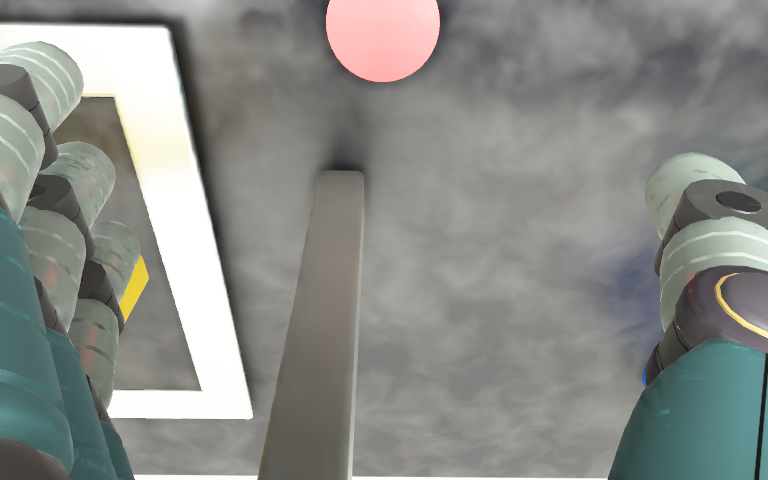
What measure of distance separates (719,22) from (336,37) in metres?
0.208

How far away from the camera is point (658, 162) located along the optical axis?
1.084 ft

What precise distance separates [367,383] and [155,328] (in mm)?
184

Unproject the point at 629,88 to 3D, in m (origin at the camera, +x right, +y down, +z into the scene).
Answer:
(0.143, -0.089, 0.301)

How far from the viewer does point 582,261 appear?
1.244 feet

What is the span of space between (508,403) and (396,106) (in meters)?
0.310

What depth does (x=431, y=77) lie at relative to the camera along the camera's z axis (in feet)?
0.974

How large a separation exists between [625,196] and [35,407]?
351 mm

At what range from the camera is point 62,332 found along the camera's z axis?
0.437 ft

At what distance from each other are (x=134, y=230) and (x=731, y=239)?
0.329m

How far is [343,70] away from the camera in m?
0.294

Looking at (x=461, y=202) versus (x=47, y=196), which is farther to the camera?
(x=461, y=202)

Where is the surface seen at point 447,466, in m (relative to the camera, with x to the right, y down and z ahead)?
(0.067, 0.240, 0.546)

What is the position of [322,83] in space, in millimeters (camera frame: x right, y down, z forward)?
(-36, -91, 299)

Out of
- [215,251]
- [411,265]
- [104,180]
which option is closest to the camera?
[104,180]

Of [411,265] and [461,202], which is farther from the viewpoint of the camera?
[411,265]

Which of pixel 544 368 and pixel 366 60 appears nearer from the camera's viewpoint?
pixel 366 60

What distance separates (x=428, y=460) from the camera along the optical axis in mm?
539

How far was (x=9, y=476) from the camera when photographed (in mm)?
54

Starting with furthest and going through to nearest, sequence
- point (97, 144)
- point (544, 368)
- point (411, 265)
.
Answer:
1. point (544, 368)
2. point (411, 265)
3. point (97, 144)

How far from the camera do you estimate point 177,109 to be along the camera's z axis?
0.289 meters

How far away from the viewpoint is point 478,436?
513 mm

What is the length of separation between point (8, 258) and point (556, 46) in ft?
0.911
